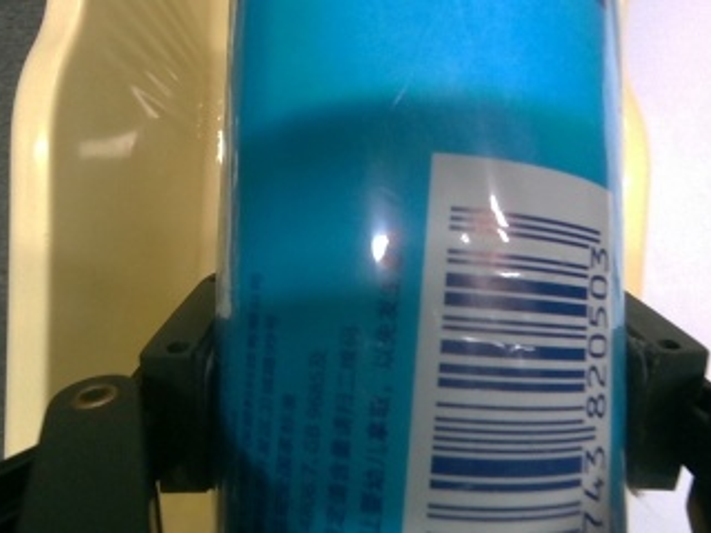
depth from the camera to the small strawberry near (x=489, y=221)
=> I can't find the small strawberry in this picture.
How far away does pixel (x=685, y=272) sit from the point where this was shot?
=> 31.2 centimetres or so.
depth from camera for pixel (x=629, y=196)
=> Estimated at 30.2 centimetres.
